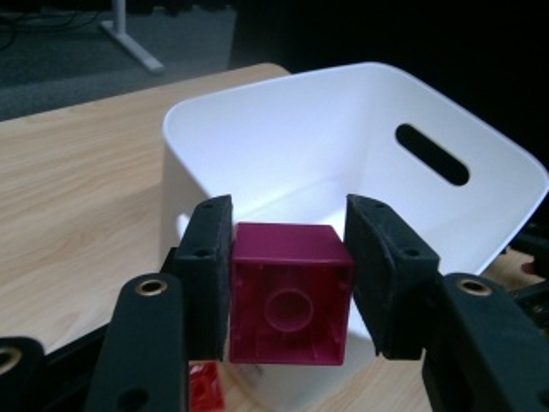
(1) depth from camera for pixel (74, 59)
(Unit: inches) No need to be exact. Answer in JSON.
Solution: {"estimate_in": 61}
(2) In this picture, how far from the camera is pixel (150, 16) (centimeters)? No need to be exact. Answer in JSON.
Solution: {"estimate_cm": 204}
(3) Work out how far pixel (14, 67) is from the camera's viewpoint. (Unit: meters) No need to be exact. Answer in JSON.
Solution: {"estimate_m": 1.41}
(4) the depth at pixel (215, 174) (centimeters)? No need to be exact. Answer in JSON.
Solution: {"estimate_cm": 30}
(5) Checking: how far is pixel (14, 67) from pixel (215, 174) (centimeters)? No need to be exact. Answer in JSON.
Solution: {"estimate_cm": 157}
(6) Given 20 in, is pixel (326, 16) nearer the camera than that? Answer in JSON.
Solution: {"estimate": false}
